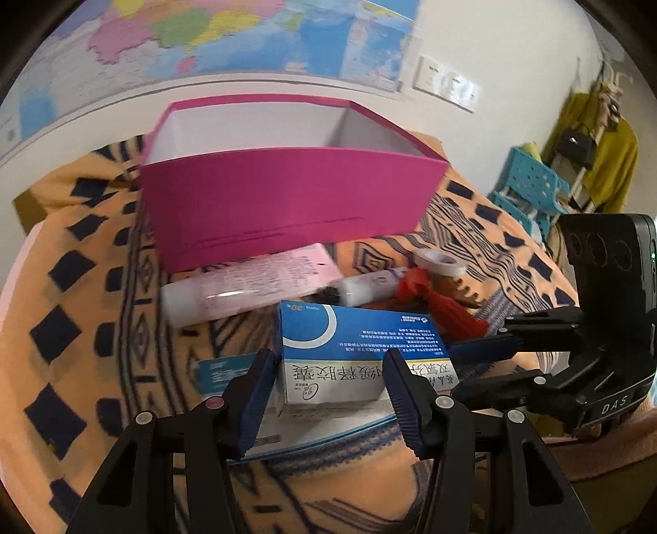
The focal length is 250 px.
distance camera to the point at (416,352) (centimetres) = 13
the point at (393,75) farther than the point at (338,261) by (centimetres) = 13
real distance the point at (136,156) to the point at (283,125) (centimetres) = 24
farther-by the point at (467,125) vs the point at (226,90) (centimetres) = 23
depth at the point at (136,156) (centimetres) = 26
